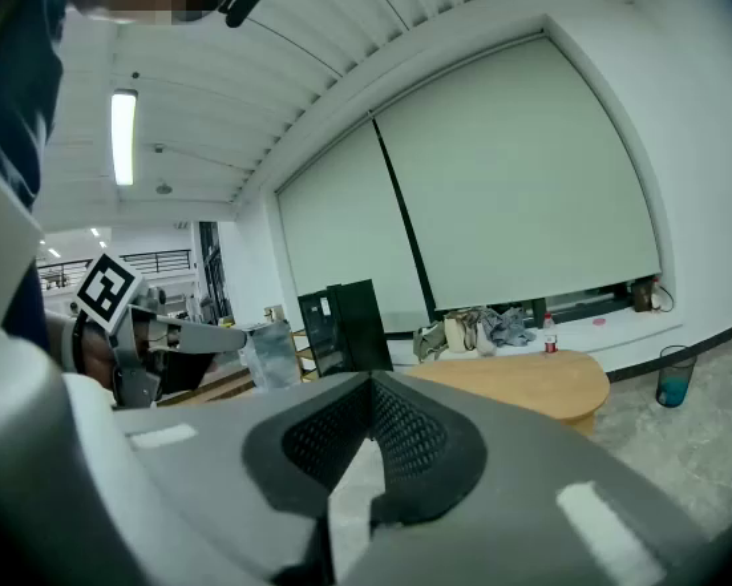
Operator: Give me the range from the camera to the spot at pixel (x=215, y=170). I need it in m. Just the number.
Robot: 1.93
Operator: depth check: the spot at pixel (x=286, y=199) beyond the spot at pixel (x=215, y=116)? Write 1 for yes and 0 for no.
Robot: 1
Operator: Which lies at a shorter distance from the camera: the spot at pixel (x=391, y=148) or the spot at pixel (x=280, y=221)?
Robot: spot at pixel (x=391, y=148)
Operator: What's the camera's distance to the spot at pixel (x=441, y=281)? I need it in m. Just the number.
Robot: 1.50
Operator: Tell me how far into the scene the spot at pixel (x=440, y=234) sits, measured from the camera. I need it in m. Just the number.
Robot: 1.42
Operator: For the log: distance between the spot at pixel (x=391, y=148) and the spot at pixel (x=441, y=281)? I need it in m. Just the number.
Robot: 1.22
